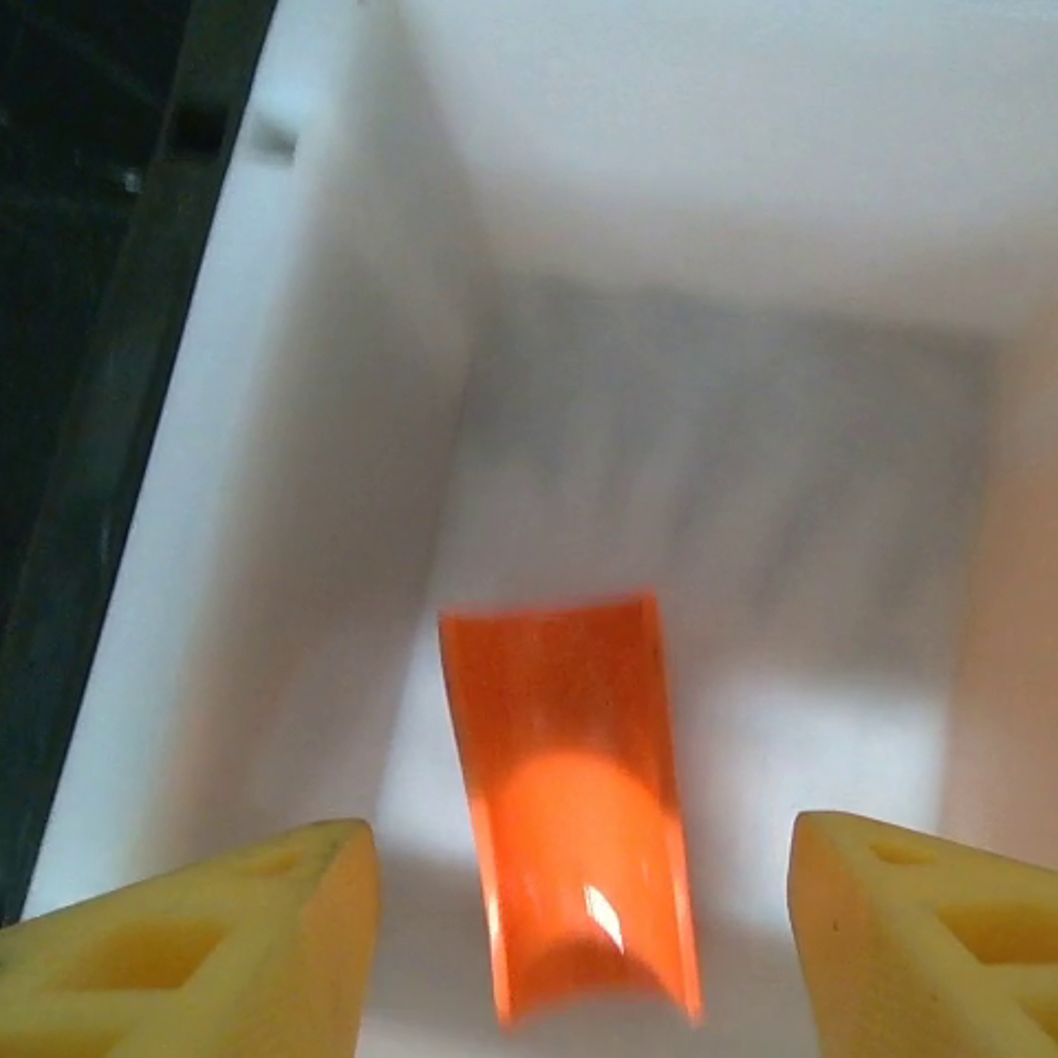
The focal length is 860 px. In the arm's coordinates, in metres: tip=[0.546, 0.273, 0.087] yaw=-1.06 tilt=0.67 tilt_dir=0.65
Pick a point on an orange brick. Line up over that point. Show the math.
Orange brick: at (569, 816)
Spot straight below the gripper: (608, 820)
Error right in the picture ~ -0.007 m
Error up in the picture ~ 0.000 m
Picture right, in the arm's axes = (cos(yaw), sin(yaw)) = (cos(-1.06), sin(-1.06)) = (0.489, -0.872)
Picture up, in the arm's axes = (-sin(yaw), cos(yaw)) = (0.872, 0.489)
Move = error right * picture right + error up * picture up = -0.007 * (0.489, -0.872) + 0.000 * (0.872, 0.489) = (-0.003, 0.006) m
Target = tip + move = (0.546, 0.273) + (-0.003, 0.006) = (0.543, 0.279) m
Length of the move = sqrt((-0.003)**2 + 0.006**2) = 0.007 m
Lined up before moving (within 0.02 m)? 0.007 < 0.02, so yes
